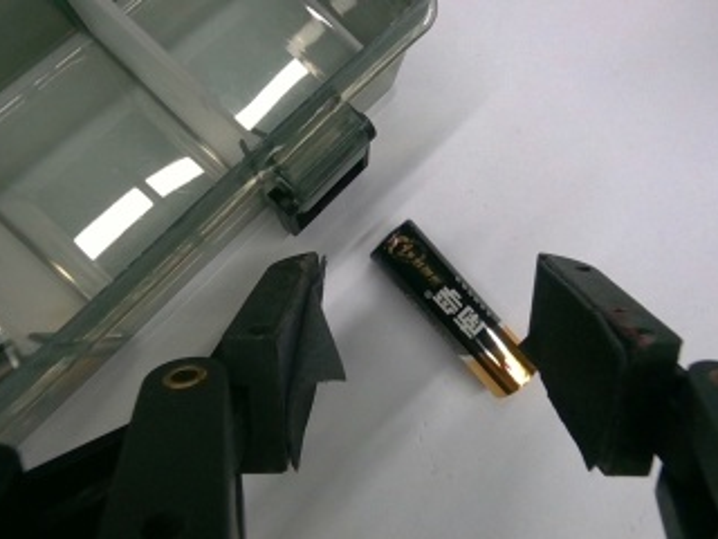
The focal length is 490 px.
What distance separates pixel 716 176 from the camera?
0.469ft

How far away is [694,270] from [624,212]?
0.027 meters

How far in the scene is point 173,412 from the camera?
0.060m

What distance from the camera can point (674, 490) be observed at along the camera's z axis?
0.061 meters

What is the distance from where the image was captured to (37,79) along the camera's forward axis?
121 mm

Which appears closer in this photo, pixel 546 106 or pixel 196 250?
pixel 196 250

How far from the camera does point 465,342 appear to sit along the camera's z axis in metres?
0.116

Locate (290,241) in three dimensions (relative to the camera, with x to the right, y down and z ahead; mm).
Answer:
(-17, -7, 126)

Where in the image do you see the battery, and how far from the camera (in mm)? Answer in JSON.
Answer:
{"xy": [454, 306], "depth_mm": 115}

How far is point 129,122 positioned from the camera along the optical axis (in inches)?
4.86

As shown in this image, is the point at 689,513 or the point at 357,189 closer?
the point at 689,513

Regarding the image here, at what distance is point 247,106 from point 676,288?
0.131 m

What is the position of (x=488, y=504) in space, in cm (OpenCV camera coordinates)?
(3.3, 6.1, 12.4)

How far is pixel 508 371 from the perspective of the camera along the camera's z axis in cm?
11.6

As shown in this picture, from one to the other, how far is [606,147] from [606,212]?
0.020 metres

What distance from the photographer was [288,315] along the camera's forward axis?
77mm

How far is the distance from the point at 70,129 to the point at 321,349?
0.086 m

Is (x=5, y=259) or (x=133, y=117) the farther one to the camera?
(x=133, y=117)
